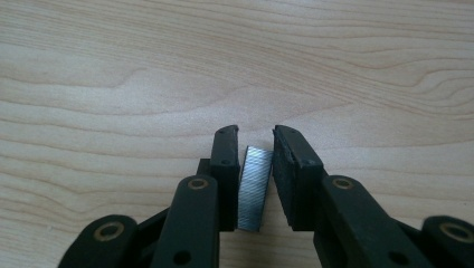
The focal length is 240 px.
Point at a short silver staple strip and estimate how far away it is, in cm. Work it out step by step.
Position in the image: (255, 187)
Edges: (245, 230), (260, 149)
Apparent span = √((260 − 245)² + (230 − 149)²) = 82 px
Physical span ≈ 3.5 cm
Depth = focal length × physical span ÷ apparent span = 240 × 3.5 ÷ 82 = 10.2 cm
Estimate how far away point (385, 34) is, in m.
0.132
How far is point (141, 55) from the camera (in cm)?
12.7
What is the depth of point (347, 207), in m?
0.062
